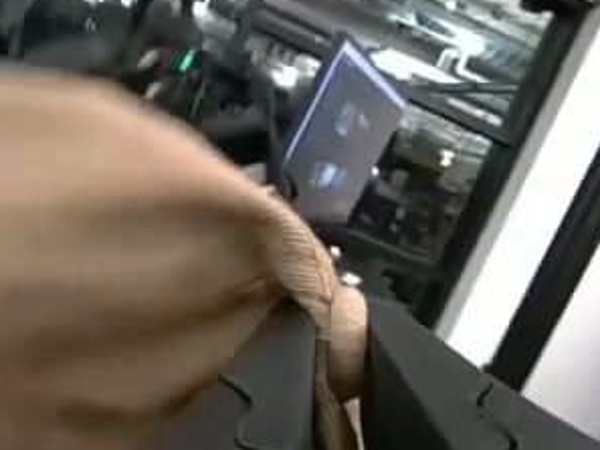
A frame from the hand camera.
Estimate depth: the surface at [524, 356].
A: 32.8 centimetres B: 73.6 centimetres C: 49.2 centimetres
B
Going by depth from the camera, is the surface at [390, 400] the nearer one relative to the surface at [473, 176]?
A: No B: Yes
B
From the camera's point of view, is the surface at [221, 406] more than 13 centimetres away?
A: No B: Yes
A
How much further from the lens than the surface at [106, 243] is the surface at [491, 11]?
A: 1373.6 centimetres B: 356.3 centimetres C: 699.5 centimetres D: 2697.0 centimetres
B
